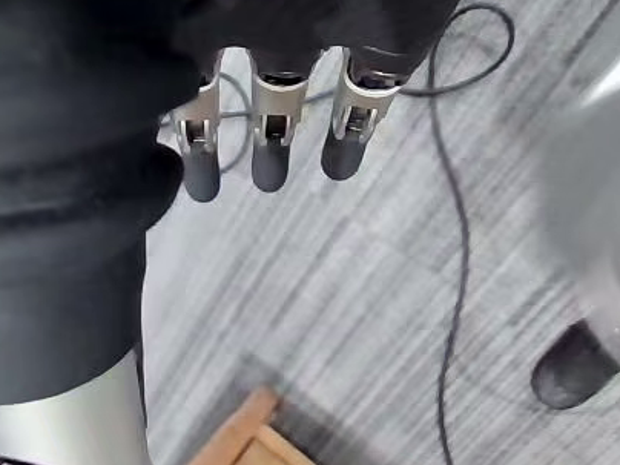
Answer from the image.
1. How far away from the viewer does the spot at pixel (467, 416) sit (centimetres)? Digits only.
62.9
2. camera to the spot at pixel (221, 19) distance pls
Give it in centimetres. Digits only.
7.0
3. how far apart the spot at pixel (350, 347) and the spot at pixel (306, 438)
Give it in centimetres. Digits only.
17.1
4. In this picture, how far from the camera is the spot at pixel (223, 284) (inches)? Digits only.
28.0
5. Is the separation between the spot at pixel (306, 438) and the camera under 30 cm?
no
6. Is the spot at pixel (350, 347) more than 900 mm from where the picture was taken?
no
